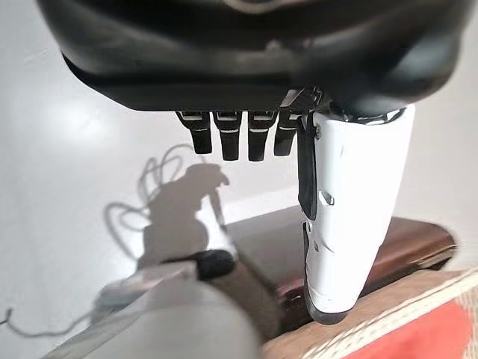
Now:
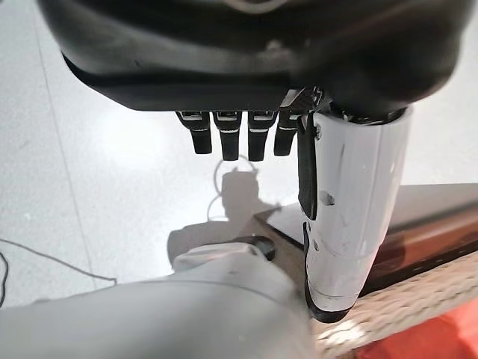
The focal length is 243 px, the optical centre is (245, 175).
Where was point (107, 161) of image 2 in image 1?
[68, 163]
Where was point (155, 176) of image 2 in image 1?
[122, 183]
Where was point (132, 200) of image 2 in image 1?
[94, 206]
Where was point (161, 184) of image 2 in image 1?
[127, 191]
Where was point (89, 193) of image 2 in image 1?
[45, 196]
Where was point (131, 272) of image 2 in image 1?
[87, 282]
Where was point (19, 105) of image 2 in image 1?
out of view
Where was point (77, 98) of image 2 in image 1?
[36, 89]
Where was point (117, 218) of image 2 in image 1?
[76, 225]
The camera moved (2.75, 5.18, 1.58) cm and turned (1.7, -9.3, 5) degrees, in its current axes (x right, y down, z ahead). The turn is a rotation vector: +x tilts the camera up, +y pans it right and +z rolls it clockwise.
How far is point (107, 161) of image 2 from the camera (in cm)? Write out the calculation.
Match in image 1: (68, 163)
Lens distortion: small
Without the rotation = (68, 163) rotated by (-1.7, 9.3, -5) degrees = (122, 183)
Disparity in y = 183 - 161 = 22 px
Pixels from centre = 183 - 175 = 8 px
Depth = (focal length * move down - pixels from centre * move ahead) / disparity = (243 * 5.18 - 8 * 1.58) / 22 = (1258.74 - 12.64) / 22 = 1246.1 / 22 = 56.6 cm
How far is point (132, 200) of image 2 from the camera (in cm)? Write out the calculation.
Match in image 1: (94, 206)
Lens distortion: small
Without the rotation = (94, 206) rotated by (-1.7, 9.3, -5) degrees = (147, 221)
Disparity in y = 221 - 200 = 21 px
Pixels from centre = 221 - 175 = 46 px
Depth = (focal length * move down - pixels from centre * move ahead) / disparity = (243 * 5.18 - 46 * 1.58) / 21 = (1258.74 - 72.68) / 21 = 1186.06 / 21 = 56.5 cm
